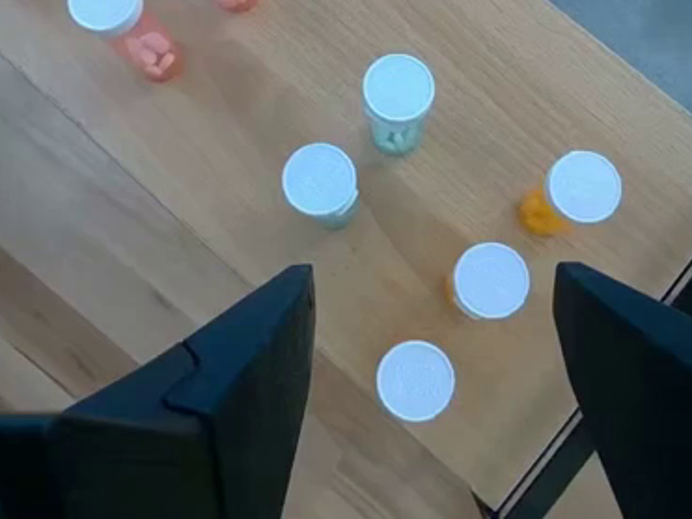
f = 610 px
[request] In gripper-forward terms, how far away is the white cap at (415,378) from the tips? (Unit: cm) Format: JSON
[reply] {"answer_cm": 7.2}
